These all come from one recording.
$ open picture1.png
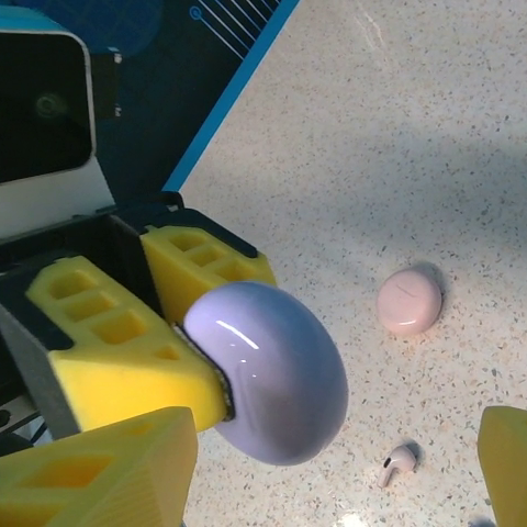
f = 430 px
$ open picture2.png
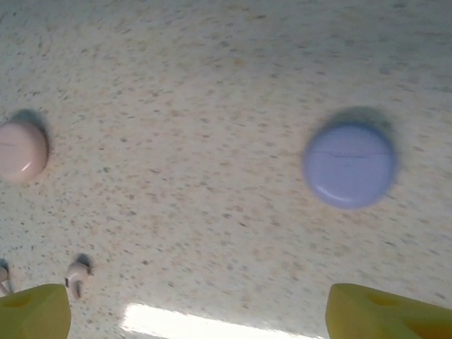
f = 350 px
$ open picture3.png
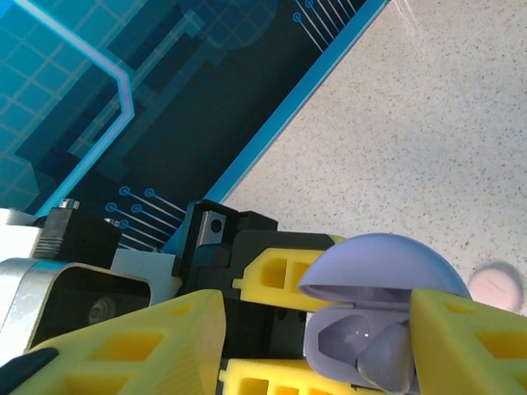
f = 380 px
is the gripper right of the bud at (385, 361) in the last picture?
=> No
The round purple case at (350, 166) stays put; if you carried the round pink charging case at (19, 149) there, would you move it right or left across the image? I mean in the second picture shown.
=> Right
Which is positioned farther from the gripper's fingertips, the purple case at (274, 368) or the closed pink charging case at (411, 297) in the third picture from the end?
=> The closed pink charging case
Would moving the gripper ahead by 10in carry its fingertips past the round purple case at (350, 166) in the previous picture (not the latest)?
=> Yes
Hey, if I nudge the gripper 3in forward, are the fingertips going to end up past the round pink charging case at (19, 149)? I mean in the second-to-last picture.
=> No
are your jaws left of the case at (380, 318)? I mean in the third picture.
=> Yes
